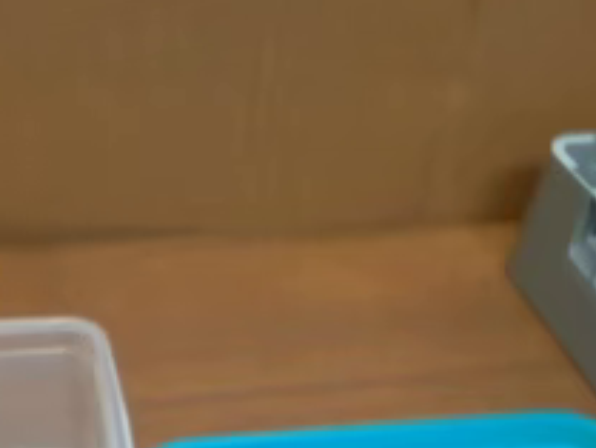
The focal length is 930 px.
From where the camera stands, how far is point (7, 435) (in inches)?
17.59

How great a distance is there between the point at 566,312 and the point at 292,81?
0.782ft

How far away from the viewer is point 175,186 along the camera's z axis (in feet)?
2.143

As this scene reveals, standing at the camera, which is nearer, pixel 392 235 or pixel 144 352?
pixel 144 352

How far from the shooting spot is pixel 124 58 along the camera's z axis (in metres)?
0.588

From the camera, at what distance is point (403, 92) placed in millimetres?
658

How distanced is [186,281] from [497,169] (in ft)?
0.838

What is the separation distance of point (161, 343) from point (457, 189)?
0.885ft

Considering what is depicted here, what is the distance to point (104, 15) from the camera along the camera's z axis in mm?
568

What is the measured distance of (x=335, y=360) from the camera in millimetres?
589

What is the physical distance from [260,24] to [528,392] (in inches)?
11.36

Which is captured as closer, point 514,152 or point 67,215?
point 67,215

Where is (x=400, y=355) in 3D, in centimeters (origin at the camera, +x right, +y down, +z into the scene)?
(6.5, 8.5, 60.3)

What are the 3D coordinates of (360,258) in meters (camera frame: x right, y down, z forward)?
(0.045, 0.026, 0.687)

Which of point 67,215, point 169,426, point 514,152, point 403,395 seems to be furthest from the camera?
point 514,152

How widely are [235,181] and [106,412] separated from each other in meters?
0.303

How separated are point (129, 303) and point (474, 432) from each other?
0.236 metres

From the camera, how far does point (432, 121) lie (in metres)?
0.677

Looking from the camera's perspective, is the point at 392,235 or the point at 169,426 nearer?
the point at 169,426

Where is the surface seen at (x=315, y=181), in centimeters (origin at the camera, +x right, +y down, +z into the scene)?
(1.1, -3.1, 68.0)

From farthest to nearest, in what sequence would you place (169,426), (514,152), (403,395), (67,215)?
(514,152), (67,215), (403,395), (169,426)

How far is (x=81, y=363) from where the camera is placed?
0.424 metres

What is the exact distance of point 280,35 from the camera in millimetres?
606
